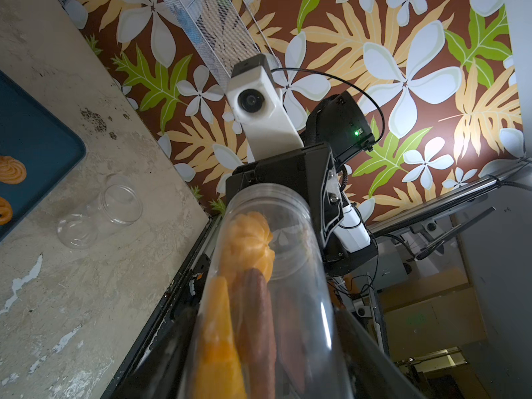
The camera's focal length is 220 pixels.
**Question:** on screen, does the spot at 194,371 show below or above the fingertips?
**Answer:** Below.

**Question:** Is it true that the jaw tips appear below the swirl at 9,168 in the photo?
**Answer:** Yes.

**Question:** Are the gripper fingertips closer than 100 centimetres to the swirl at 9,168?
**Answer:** Yes.

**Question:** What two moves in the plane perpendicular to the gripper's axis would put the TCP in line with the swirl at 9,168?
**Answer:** Left 37.0 centimetres, down 2.2 centimetres.

